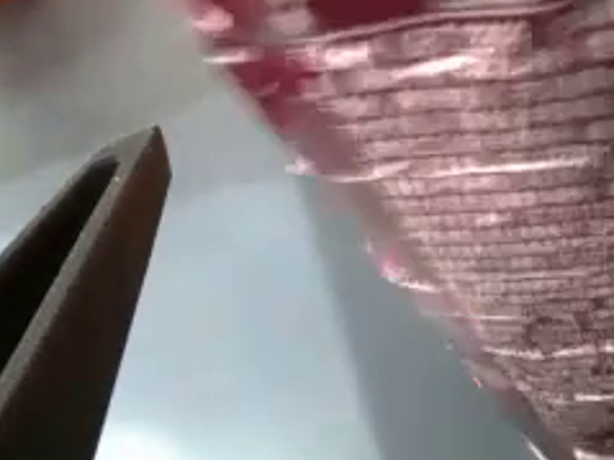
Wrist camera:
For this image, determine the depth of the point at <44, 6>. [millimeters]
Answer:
330 millimeters.
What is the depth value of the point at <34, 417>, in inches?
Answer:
3.5 inches.
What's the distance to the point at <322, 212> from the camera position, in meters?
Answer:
0.249 meters.
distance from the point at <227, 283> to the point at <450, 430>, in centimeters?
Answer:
7.6 centimeters.
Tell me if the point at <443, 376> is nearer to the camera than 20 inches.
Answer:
Yep.
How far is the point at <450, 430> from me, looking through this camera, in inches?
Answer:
8.0 inches.
